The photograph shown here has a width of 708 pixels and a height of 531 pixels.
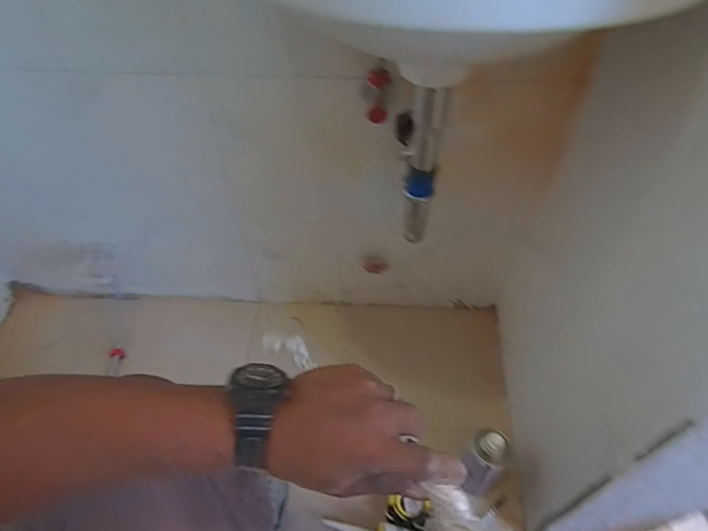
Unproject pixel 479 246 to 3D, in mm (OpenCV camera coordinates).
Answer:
(273, -41, 991)

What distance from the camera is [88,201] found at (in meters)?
0.834

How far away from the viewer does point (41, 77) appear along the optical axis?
56.5 cm

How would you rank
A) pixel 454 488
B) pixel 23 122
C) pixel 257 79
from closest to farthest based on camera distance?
1. pixel 454 488
2. pixel 23 122
3. pixel 257 79

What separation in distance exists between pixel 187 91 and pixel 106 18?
0.207 metres

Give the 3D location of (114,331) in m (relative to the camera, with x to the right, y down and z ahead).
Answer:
(-0.570, 0.156, 1.088)

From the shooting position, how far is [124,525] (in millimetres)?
384

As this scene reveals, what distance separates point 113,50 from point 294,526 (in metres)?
0.782

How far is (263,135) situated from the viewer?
0.892 m

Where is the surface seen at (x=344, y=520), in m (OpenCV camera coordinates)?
(-0.016, 0.432, 0.773)

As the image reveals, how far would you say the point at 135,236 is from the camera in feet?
3.118

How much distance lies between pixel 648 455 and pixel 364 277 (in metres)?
0.671

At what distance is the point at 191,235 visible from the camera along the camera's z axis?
39.84 inches

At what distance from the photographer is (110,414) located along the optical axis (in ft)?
1.009

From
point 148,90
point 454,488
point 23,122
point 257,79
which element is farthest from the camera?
point 257,79

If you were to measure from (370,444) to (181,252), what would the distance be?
83.2 cm

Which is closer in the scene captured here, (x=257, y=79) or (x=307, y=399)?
(x=307, y=399)

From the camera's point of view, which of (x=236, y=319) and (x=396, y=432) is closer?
(x=396, y=432)

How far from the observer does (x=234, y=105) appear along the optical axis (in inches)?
33.00

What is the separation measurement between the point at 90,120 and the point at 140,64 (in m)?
0.116

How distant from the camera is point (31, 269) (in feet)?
2.910

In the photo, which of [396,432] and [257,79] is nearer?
[396,432]

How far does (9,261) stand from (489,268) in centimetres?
95.5
